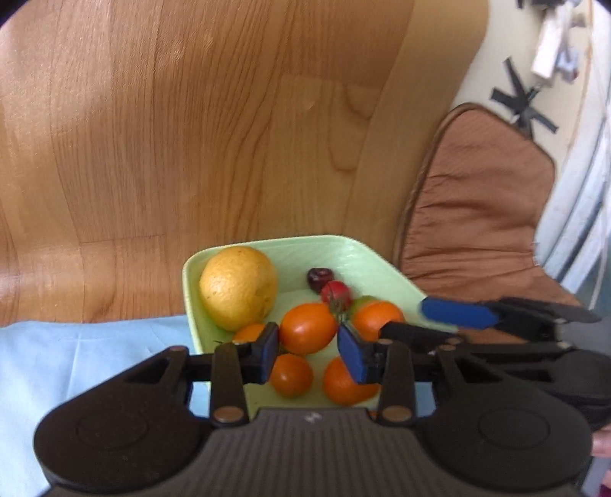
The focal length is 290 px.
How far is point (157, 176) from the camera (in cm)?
19.0
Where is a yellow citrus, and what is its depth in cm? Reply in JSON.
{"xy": [239, 287], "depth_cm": 18.6}
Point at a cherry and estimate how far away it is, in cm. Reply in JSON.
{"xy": [320, 277], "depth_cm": 26.3}
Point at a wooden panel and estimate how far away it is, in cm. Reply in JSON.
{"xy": [191, 134], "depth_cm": 17.8}
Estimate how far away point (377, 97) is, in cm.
20.3
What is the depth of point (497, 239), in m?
0.373
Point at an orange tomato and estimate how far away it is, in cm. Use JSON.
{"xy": [307, 333], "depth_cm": 13.7}
